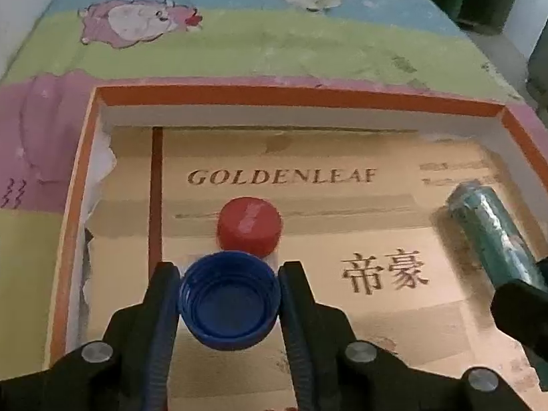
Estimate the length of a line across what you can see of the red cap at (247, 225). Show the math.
Real size ≈ 3.0 cm
Opposite edges: (217, 219), (281, 232)
Size in the image = √((281 - 217)² + (232 - 219)²) = 65 px
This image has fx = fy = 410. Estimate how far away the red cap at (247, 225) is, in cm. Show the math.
Distance = focal length × real size / size in the image = 410 × 3.0 / 65 = 18.9 cm
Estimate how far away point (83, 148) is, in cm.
19.7
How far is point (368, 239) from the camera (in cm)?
20.4
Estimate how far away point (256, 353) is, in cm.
16.0
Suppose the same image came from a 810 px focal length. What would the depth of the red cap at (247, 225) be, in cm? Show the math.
Distance = focal length × real size / size in the image = 810 × 3.0 / 65 = 37.4 cm
